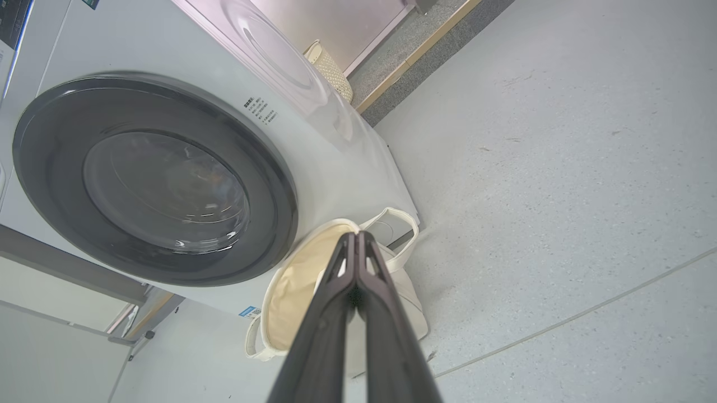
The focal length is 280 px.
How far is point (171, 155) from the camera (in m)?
0.526
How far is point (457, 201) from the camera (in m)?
0.654
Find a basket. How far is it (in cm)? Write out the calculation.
Pixel: (317, 55)
Edges: (309, 46), (352, 97)
Size in the image = √((352 - 309)² + (97 - 46)²) = 67 px
Real size ≈ 24.5 cm
Distance from the camera = focal length · real size / size in the image = 280 · 24.5 / 67 = 102.4 cm
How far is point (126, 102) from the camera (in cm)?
37.9
